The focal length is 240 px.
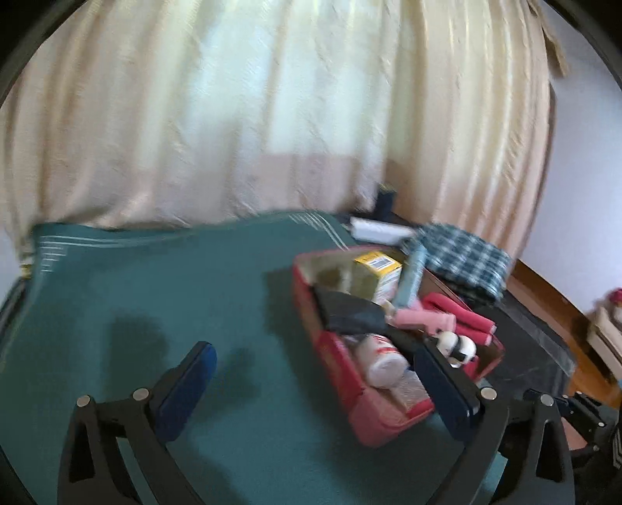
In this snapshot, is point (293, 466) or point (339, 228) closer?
point (293, 466)

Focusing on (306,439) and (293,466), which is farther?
(306,439)

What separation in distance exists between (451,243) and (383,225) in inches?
6.76

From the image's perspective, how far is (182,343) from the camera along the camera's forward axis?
9.59 inches

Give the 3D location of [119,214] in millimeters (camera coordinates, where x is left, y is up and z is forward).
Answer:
(433, 129, 391)

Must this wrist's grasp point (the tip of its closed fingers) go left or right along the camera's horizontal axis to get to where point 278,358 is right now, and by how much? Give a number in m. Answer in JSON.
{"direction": "left", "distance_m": 0.038}

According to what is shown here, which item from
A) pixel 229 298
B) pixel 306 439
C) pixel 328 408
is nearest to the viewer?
pixel 306 439

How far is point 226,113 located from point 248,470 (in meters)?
0.516

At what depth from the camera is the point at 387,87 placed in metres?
0.448

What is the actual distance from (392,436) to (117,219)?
0.612 meters

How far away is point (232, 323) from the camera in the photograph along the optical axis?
28.1 centimetres

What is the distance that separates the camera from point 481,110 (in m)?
0.488

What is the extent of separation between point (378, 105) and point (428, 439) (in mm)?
659

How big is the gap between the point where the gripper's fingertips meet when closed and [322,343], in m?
0.111

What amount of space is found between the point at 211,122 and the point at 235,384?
1.411 ft

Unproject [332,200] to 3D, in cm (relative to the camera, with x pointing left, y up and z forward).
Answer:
(-5.2, 19.5, 62.8)

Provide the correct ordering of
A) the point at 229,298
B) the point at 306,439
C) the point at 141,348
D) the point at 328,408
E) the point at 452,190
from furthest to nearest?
the point at 452,190
the point at 229,298
the point at 141,348
the point at 328,408
the point at 306,439

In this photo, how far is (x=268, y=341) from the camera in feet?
0.866

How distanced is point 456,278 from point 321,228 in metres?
0.293

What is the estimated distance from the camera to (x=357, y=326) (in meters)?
0.217

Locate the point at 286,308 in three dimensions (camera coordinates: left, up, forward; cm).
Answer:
(3.6, -4.8, 31.4)

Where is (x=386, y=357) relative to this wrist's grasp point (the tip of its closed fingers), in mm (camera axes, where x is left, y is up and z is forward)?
(-62, -38, 57)

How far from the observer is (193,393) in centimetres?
7.8

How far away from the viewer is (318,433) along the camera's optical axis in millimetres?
179

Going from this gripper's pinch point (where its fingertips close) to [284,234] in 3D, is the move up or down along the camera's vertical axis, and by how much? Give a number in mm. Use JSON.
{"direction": "up", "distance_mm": 111}

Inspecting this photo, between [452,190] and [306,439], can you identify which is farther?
[452,190]

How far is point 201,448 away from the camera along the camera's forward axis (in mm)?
150
